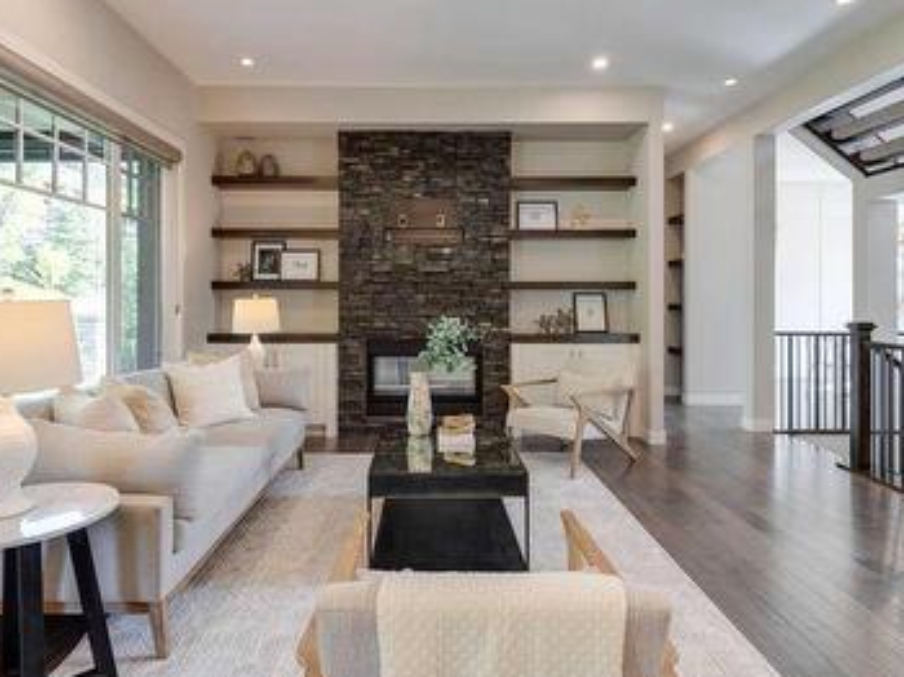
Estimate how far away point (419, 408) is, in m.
3.678
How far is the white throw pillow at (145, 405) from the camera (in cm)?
289.3
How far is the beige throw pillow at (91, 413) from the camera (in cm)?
257.4
